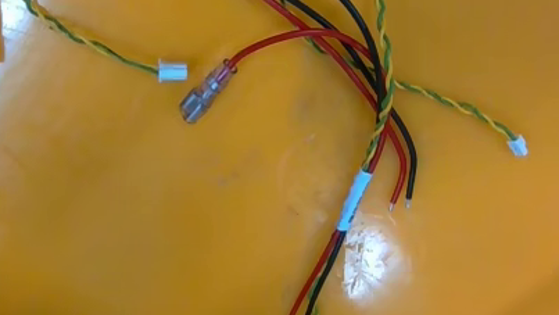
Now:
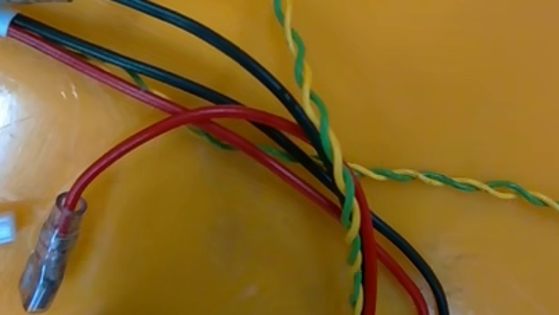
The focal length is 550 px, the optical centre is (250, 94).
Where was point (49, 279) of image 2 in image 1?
[203, 105]
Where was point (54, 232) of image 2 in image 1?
[216, 80]
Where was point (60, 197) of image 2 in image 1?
[225, 61]
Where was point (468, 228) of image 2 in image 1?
[441, 126]
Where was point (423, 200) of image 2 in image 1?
[421, 105]
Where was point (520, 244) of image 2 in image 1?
[467, 142]
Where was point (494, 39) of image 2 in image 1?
[487, 24]
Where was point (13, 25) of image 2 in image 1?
out of view
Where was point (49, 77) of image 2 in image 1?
out of view
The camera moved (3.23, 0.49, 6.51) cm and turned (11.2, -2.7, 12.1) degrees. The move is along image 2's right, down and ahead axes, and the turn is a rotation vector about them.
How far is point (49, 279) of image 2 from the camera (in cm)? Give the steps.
Match in image 1: (203, 105)
Lens distortion: small
With the camera's turn undone = (203, 105) rotated by (-11.2, 2.7, -12.1) degrees = (243, 221)
Parallax in x = 243 - 49 = 194 px
Pixels from centre = 243 - 250 = -7 px
Depth = (focal length × move right - pixels from centre × move ahead) / parallax = (550 × 3.23 - (-7) × 6.51) / 194 = (1776.5 - (-45.57)) / 194 = 1822.07 / 194 = 9.4 cm
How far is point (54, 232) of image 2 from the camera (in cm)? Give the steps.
Match in image 1: (216, 80)
Lens distortion: small
With the camera's turn undone = (216, 80) rotated by (-11.2, 2.7, -12.1) degrees = (251, 192)
Parallax in x = 251 - 54 = 197 px
Pixels from centre = 251 - 250 = 1 px
Depth = (focal length × move right - pixels from centre × move ahead) / parallax = (550 × 3.23 - 1 × 6.51) / 197 = (1776.5 - 6.51) / 197 = 1769.99 / 197 = 9.0 cm
